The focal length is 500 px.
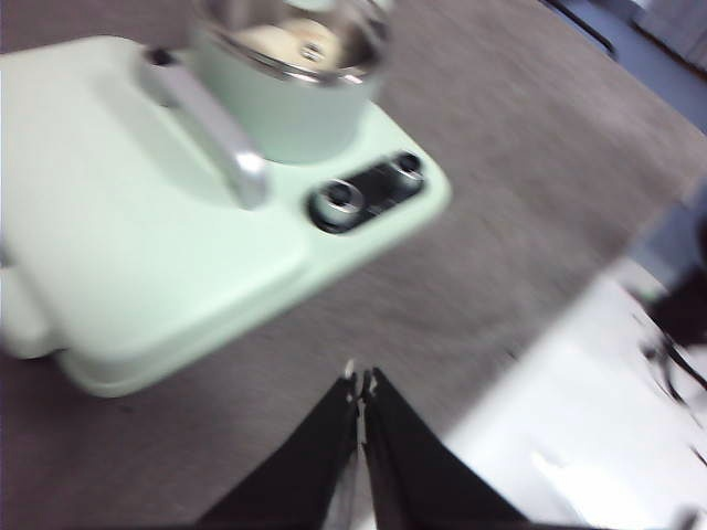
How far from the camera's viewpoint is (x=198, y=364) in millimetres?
365

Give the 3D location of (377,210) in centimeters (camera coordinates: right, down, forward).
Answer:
(1.3, -4.7, 42.3)

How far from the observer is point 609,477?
1.342 ft

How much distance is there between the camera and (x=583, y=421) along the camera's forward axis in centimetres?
43.4

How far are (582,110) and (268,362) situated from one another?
2.012 ft

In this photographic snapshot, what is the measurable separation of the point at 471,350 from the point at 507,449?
86mm

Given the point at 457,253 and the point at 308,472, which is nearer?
the point at 308,472

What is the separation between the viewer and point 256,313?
343 millimetres

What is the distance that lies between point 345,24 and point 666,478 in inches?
18.45

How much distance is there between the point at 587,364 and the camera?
0.471 meters

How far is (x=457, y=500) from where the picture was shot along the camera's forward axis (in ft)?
0.231

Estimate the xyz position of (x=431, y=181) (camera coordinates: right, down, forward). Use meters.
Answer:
(0.065, -0.078, 0.465)

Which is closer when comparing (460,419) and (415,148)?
(460,419)

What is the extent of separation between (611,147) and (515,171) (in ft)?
0.655

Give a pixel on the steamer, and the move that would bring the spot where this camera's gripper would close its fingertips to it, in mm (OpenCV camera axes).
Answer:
(288, 83), offset (-53, -160, 237)

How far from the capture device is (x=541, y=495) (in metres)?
0.385

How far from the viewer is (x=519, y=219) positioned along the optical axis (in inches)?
22.24

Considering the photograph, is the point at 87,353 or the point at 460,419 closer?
the point at 87,353
